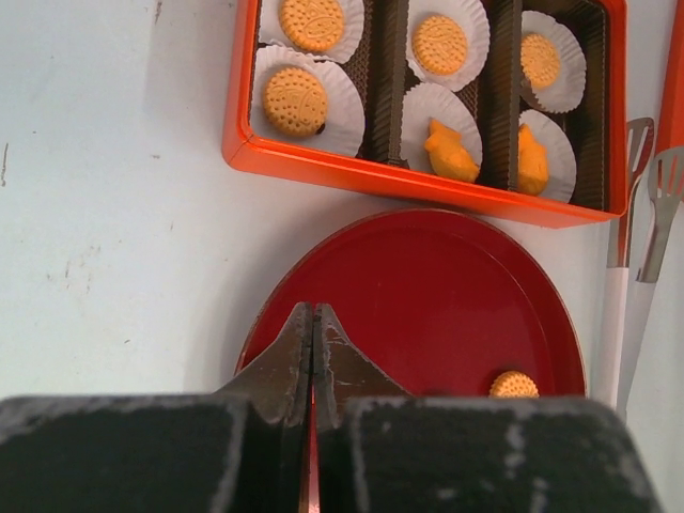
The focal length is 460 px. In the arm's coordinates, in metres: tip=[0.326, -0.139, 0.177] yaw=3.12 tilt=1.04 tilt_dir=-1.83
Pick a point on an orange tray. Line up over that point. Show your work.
Orange tray: pixel (258, 155)
Where the gripper would land: (221, 312)
Gap right in the image ≈ 0.013 m
Gap up in the image ≈ 0.094 m
Image right, in the arm's axes = (cos(yaw), sin(yaw)) = (cos(3.12), sin(3.12)) = (-1.000, 0.022)
Image up, in the arm's axes = (-sin(yaw), cos(yaw)) = (-0.022, -1.000)
Move = gap right * image right + gap up * image up = 0.013 * (-1.000, 0.022) + 0.094 * (-0.022, -1.000) = (-0.015, -0.094) m
Target = tip + move = (0.326, -0.139) + (-0.015, -0.094) = (0.311, -0.233) m
Distance to move = sqrt((-0.015)^2 + (-0.094)^2) = 0.095 m
Lined up before moving (within 0.02 m)? 0.095 >= 0.02, so no
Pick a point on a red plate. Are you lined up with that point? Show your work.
Red plate: pixel (440, 294)
Where the gripper would land: (221, 312)
Gap right in the image ≈ 0.171 m
Gap up in the image ≈ 0.013 m
Image right, in the arm's axes = (cos(yaw), sin(yaw)) = (cos(3.12), sin(3.12)) = (-1.000, 0.022)
Image up, in the arm's axes = (-sin(yaw), cos(yaw)) = (-0.022, -1.000)
Move = gap right * image right + gap up * image up = 0.171 * (-1.000, 0.022) + 0.013 * (-0.022, -1.000) = (-0.171, -0.009) m
Target = tip + move = (0.326, -0.139) + (-0.171, -0.009) = (0.155, -0.148) m
Distance to move = sqrt((-0.171)^2 + (-0.009)^2) = 0.171 m
Lined up (within 0.02 m)? 0.171 >= 0.02, so no
